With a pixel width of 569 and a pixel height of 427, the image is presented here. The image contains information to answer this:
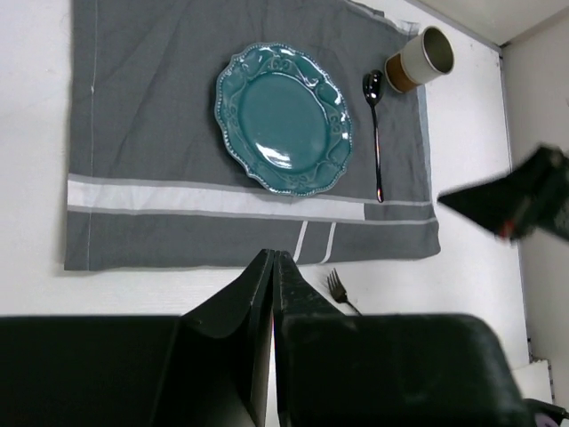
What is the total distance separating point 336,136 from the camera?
0.49 m

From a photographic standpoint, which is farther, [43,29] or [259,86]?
[259,86]

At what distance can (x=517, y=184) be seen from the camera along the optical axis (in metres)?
0.34

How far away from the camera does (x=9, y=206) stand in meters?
0.30

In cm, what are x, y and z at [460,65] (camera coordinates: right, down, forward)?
(35.9, -31.6, 71.1)

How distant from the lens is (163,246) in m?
0.36

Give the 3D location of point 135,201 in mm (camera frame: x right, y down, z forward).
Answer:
(-153, -17, 351)

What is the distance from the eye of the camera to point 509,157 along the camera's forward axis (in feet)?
2.59

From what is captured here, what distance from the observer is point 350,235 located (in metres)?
0.50

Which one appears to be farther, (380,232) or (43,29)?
(380,232)

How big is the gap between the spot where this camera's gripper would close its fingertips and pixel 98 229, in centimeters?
24.9

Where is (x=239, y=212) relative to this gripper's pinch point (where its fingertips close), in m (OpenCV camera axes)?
(-0.050, -0.024, 0.261)

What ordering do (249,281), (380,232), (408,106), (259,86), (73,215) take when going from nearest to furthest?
(249,281), (73,215), (259,86), (380,232), (408,106)

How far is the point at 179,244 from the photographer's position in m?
0.37

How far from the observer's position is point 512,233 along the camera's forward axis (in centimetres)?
34.0

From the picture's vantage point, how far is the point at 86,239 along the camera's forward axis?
1.055ft

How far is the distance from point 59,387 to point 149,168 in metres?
0.36

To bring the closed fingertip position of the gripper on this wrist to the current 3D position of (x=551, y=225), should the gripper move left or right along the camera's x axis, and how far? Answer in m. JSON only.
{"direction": "right", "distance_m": 0.257}

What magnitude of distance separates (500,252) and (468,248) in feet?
0.36

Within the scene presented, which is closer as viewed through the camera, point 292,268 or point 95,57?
point 292,268

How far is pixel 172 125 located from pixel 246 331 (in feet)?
1.16

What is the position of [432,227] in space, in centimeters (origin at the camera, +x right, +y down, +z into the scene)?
(24.7, 1.5, 58.9)

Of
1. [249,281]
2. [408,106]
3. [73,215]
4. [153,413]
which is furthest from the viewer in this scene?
[408,106]

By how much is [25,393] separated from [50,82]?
15.35 inches

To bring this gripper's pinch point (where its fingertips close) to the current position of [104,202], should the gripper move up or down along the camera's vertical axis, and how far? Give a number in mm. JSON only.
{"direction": "up", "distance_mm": 32}

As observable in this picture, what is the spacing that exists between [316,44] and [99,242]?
1.279 feet
